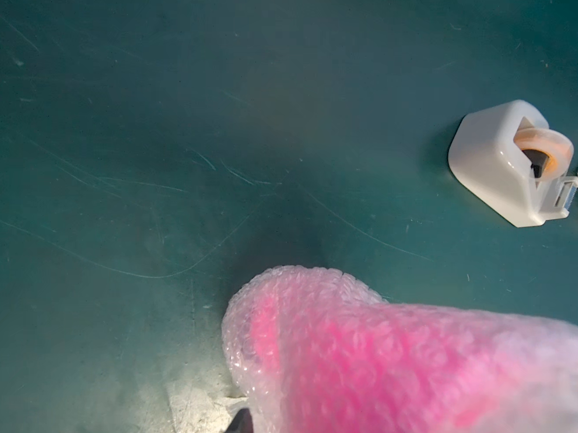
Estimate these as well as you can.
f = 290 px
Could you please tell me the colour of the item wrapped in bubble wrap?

Bright pink

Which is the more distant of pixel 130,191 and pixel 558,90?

Pixel 558,90

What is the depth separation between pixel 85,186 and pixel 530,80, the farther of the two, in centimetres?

8.9 centimetres

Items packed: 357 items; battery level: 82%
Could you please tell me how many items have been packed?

So far, 357 items have been packed.

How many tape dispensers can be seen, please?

One

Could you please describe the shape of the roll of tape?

The roll of tape is round, like a ring.

